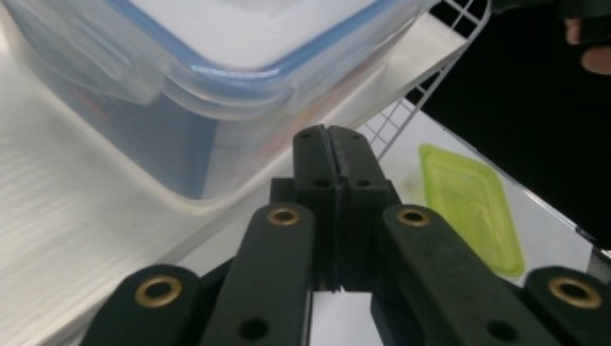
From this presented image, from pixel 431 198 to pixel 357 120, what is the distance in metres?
0.230

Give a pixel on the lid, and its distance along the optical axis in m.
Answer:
(468, 209), 0.425 m

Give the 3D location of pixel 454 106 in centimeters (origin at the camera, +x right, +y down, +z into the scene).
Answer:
(28.0, -12.5, 72.1)

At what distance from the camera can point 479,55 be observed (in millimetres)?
650

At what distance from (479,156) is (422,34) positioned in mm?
330

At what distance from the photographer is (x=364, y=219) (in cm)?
8.1

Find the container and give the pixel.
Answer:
(218, 36)

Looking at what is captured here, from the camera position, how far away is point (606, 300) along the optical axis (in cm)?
5.6

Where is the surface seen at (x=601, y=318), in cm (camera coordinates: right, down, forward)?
(4.0, 2.0, 5.3)

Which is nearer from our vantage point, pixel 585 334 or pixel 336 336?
pixel 585 334

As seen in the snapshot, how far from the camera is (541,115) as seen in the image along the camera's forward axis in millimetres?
648

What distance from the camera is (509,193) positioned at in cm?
54.0

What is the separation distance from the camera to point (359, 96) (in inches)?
8.48

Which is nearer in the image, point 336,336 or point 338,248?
point 338,248

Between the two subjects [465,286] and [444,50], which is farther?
[444,50]

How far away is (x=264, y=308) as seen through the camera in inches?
2.08

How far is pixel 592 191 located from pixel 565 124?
0.135m

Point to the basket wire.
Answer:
(445, 69)

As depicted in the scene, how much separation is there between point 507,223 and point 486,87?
0.334 m

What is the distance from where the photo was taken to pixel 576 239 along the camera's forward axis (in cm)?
52.7
